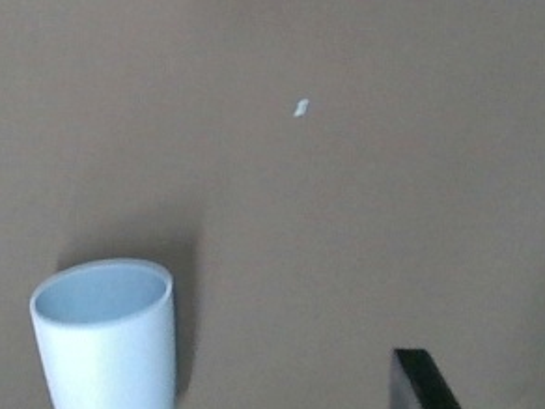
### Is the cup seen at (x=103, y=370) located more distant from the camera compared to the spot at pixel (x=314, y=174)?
no

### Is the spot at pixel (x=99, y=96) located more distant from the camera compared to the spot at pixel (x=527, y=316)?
no

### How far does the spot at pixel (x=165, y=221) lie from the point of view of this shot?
around 44.4 cm

